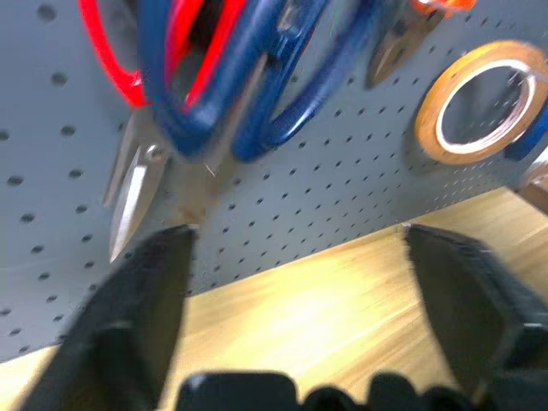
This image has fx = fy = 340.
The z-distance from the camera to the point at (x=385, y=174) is 0.33 m.
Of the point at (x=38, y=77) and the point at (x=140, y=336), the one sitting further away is the point at (x=38, y=77).
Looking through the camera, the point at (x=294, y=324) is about 0.31 m away.
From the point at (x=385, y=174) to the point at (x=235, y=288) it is 0.18 m.
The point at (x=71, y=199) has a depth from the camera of 0.19 m.
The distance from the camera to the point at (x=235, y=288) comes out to 0.32 m.
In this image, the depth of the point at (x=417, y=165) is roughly 0.35 m.
